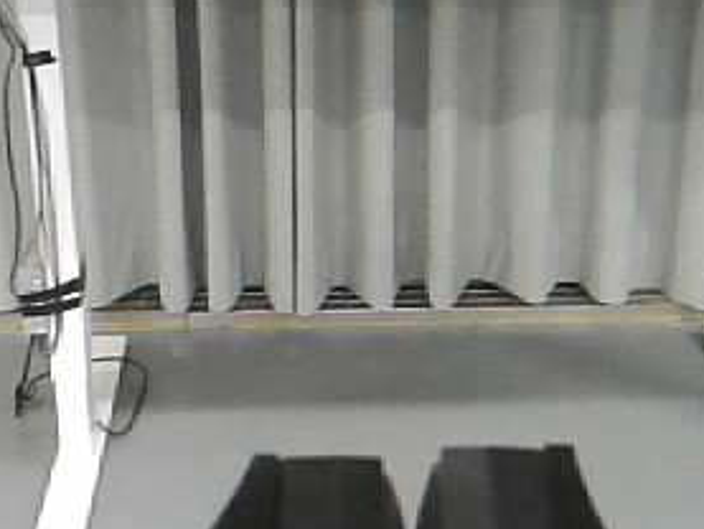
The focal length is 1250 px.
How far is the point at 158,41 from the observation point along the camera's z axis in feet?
6.501

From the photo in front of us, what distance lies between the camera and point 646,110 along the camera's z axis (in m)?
2.101

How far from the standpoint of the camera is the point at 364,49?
200.0 centimetres

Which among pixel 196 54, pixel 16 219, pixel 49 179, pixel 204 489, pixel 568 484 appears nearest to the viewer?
pixel 568 484

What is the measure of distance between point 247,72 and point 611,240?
2.280 ft

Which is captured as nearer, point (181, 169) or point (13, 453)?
point (13, 453)

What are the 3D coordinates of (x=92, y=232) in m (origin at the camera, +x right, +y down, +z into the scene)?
(-0.437, -0.054, 2.135)

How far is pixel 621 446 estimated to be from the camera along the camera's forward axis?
6.082ft

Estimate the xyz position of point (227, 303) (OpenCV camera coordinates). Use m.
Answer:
(-0.214, 0.068, 2.174)

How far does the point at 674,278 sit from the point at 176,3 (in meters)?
0.996

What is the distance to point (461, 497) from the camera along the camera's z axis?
0.107 metres

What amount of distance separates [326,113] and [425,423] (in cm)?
53.4

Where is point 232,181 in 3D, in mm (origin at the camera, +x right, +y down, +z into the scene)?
(-199, -138, 2098)

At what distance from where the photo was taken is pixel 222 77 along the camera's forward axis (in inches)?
79.23

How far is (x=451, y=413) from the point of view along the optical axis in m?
1.934

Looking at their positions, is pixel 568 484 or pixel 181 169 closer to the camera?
pixel 568 484

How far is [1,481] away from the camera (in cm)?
176.8

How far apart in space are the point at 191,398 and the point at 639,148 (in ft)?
2.827

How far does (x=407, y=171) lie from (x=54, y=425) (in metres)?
0.706

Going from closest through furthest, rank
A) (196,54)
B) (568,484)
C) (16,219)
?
(568,484) → (196,54) → (16,219)

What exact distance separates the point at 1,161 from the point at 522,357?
925mm

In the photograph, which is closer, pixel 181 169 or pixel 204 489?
pixel 204 489

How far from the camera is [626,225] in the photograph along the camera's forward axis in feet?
7.099
